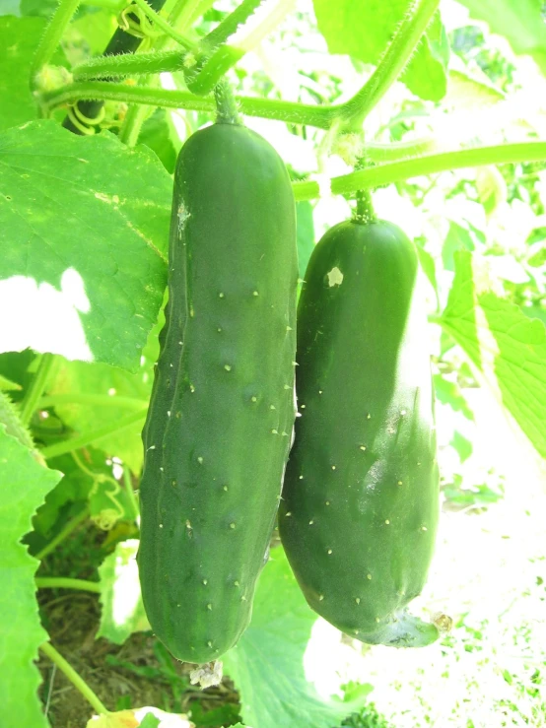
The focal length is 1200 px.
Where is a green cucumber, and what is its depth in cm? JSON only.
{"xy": [221, 391], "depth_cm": 37.4}
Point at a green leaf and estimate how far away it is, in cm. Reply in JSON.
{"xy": [121, 595], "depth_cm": 55.1}
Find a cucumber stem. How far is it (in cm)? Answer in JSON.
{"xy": [74, 678], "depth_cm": 51.2}
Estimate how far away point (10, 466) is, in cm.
39.5
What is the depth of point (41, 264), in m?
0.38
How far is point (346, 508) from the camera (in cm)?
40.3
